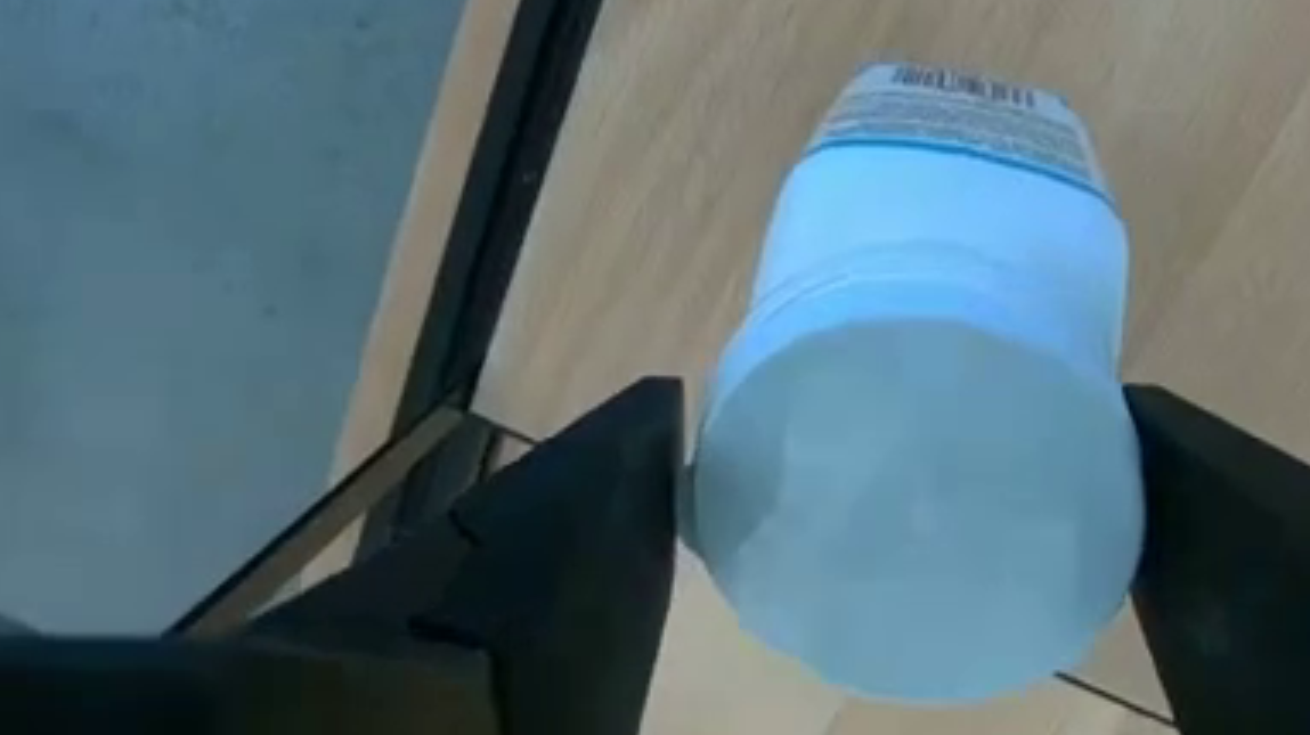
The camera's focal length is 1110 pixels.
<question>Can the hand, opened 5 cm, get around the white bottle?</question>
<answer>Yep.</answer>
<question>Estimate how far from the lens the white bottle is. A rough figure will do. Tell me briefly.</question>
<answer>The estimated depth of the white bottle from the camera is 9 cm.</answer>
